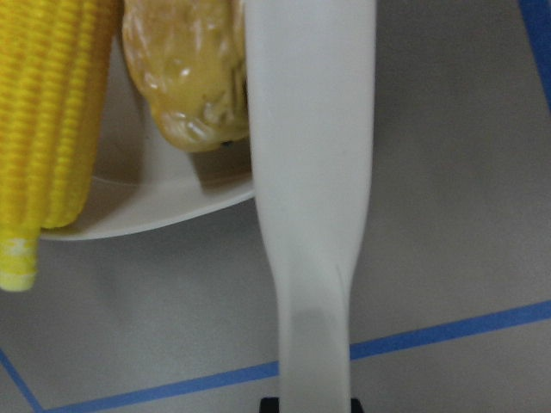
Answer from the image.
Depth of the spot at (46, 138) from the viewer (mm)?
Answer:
159
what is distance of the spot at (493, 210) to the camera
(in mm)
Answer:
184
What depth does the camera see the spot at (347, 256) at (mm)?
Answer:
115
